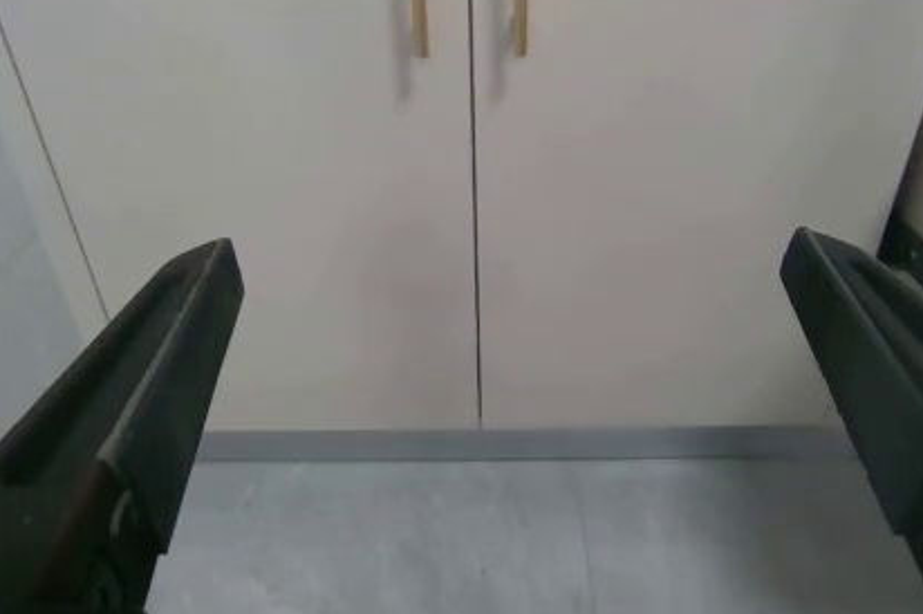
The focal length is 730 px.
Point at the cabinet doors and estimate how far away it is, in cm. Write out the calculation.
Position in the image: (464, 146)
Edge pixels: (51, 157), (472, 149)
Apparent size = sqrt((472 - 51)^2 + (157 - 149)^2) = 421 px
Physical size: about 39.2 cm
Distance from the camera = focal length * physical size / apparent size = 730 * 39.2 / 421 = 68.0 cm
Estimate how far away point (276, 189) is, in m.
0.70
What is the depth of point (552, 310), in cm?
79.6
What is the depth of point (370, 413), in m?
0.89
